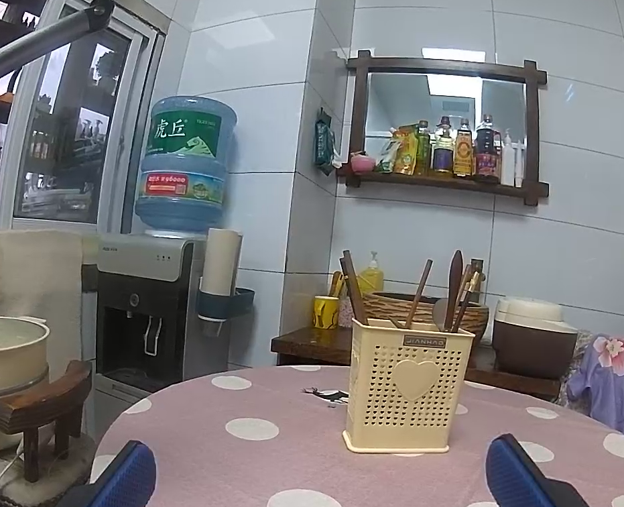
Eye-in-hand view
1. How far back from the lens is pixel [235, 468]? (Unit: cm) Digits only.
38.0
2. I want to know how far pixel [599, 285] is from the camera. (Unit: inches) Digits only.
48.3
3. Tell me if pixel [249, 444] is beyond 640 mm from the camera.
Nope.
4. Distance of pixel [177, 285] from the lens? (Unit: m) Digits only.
0.979
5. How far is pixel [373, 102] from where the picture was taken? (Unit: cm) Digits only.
156.1
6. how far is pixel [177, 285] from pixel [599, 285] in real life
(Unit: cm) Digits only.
139.6
